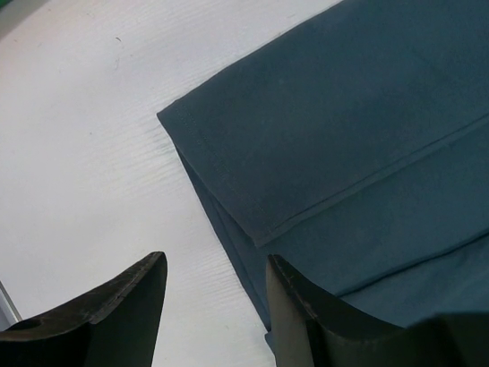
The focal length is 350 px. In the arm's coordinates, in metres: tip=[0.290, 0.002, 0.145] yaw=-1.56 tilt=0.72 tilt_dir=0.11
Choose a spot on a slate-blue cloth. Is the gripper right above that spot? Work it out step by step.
Slate-blue cloth: at (350, 151)
Spot straight below the gripper: (236, 214)
Offset right in the image ≈ 0.083 m
Offset up in the image ≈ 0.049 m
Image right, in the arm's axes = (cos(yaw), sin(yaw)) = (cos(-1.56), sin(-1.56)) = (0.011, -1.000)
Image up, in the arm's axes = (-sin(yaw), cos(yaw)) = (1.000, 0.011)
Move = offset right × image right + offset up × image up = 0.083 × (0.011, -1.000) + 0.049 × (1.000, 0.011) = (0.050, -0.082) m
New position = tip + move = (0.290, 0.002) + (0.050, -0.082) = (0.340, -0.080) m
Distance to move = √(0.050² + (-0.082)²) = 0.096 m
Lined up (within 0.02 m)? 0.096 ≥ 0.02, so no
